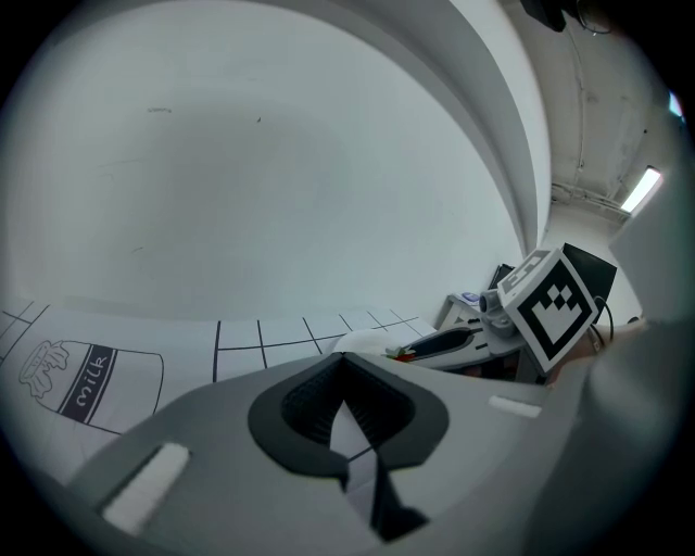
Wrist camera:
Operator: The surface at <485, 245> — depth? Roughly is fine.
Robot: Approx. 66 centimetres.
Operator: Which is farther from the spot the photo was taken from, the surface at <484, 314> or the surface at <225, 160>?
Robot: The surface at <225, 160>.
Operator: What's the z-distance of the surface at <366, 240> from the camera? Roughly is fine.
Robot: Approx. 34 centimetres.
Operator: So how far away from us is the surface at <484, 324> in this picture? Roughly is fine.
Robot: Approx. 14 centimetres.
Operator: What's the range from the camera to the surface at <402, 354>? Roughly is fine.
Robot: Approx. 17 centimetres.
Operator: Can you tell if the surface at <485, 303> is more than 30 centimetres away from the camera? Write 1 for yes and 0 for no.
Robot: 0
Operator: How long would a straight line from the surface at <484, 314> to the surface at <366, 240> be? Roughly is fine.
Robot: Approx. 25 centimetres.
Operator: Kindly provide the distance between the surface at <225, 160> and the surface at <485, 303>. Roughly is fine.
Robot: Approx. 39 centimetres.
